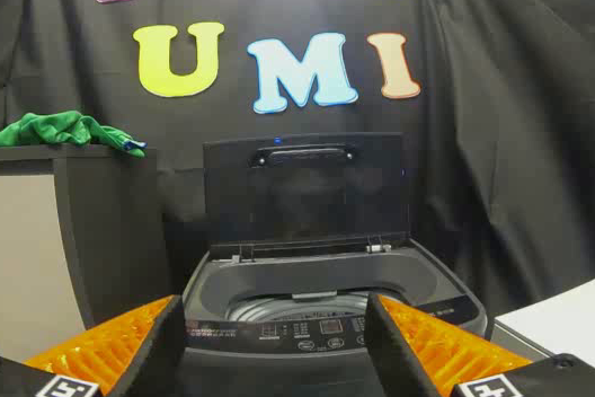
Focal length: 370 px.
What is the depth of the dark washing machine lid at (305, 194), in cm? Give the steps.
Physical size ≈ 36.0 cm
Opposite edges: (205, 200), (407, 189)
Size in the image = √((407 − 205)² + (200 − 189)²) = 202 px
Distance from the camera = focal length × physical size ÷ size in the image = 370 × 36.0 ÷ 202 = 65.9 cm
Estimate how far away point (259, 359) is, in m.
0.32
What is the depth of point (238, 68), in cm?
123.6
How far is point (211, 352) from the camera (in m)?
0.33
